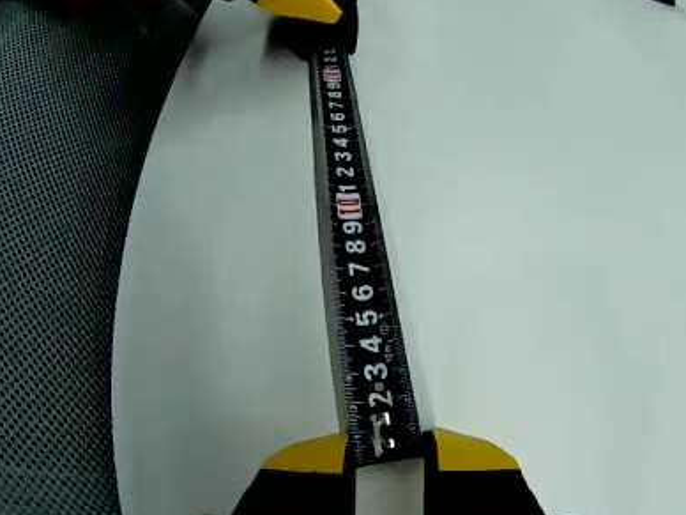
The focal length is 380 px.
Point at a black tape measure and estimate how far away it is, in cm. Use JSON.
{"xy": [370, 354], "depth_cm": 12.3}
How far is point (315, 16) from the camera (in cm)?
18.9
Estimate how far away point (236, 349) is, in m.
0.138
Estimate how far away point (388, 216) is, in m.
0.166
